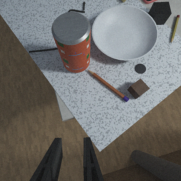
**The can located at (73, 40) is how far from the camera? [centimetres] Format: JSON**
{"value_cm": 22.4}

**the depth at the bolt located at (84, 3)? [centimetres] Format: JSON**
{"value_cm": 39.3}

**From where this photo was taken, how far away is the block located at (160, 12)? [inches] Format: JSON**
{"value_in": 13.7}

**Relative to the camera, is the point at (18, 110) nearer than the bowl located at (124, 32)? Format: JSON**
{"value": false}

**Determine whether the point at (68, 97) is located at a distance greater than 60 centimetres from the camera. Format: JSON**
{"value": false}

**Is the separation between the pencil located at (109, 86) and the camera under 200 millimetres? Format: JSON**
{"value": false}

